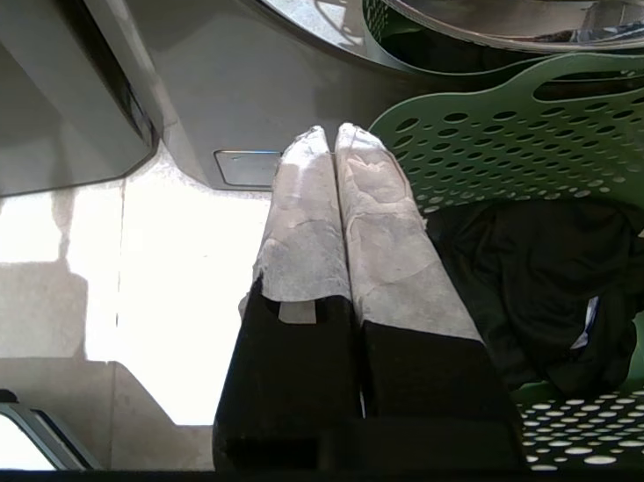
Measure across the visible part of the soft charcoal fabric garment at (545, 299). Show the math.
Physical size ≈ 18.8 cm
Edges: (542, 201), (548, 379)
Apparent size = √((548 − 542)² + (379 − 201)²) = 178 px
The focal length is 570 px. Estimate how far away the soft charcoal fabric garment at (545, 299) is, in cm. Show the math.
Distance = focal length × physical size ÷ apparent size = 570 × 18.8 ÷ 178 = 60.2 cm
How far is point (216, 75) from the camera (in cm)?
43.4
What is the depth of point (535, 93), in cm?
42.3
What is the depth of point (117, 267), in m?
0.685
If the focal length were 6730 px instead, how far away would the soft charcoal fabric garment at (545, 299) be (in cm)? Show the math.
Distance = focal length × physical size ÷ apparent size = 6730 × 18.8 ÷ 178 = 710.8 cm
